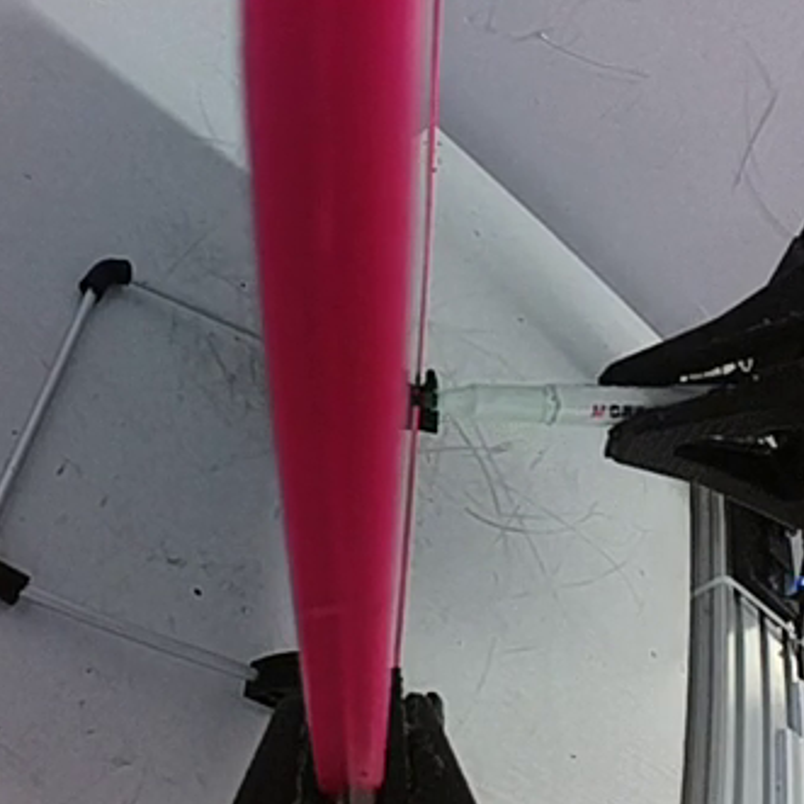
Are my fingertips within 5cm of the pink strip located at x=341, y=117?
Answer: Nope
